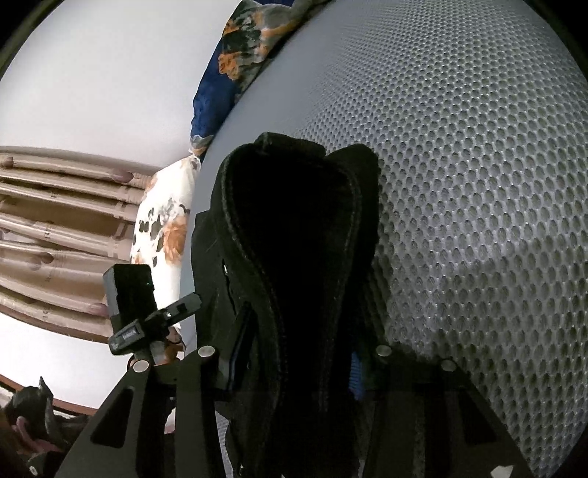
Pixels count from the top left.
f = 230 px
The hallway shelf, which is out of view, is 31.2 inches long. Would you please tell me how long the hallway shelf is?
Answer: The hallway shelf is 31.2 inches long.
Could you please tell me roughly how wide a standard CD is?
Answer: About 12 centimetres.
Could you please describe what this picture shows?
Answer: A crumpled black fabric item lies on a grey surface with a honeycomb texture, with black gripper parts at the bottom edge and patterned fabric in the background.
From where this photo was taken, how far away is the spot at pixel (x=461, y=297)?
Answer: about 6.6 cm
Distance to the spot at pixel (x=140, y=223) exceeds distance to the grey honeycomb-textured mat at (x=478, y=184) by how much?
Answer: about 73.1 cm
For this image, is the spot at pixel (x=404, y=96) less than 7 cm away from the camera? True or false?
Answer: false
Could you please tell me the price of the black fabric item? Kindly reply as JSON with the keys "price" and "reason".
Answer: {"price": null, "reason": "The price of the black fabric item can't be told from the photo."}
